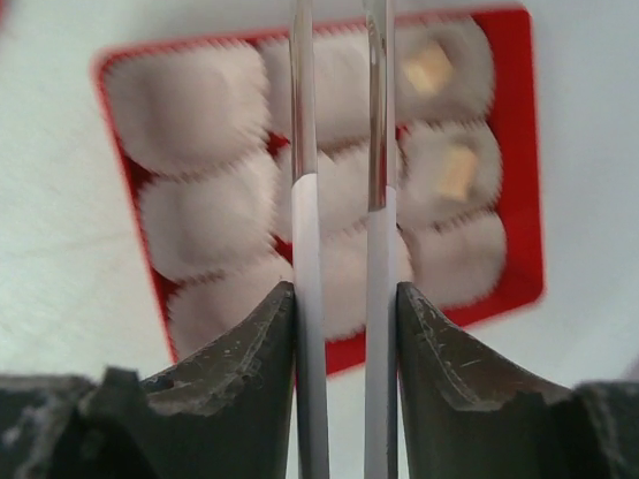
Operator: from the fingertips, is the red box located at [503, 23] under 10 centimetres away
Robot: Nope.
